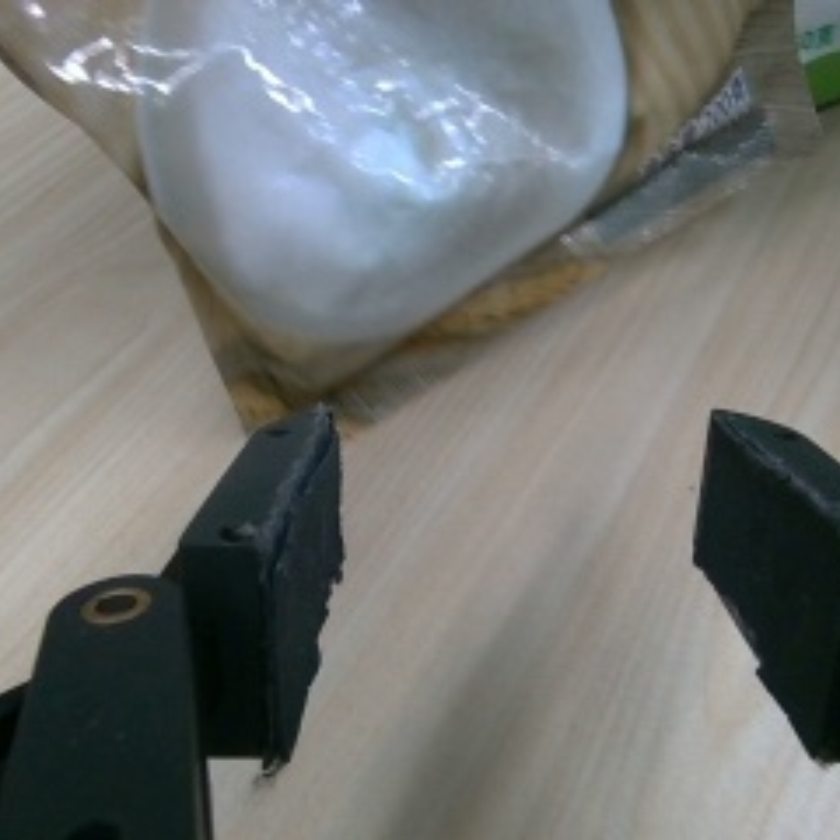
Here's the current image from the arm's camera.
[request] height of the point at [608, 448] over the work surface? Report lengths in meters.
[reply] 0.000 metres
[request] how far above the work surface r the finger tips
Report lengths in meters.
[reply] 0.054 metres
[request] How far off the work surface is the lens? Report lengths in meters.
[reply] 0.153 metres
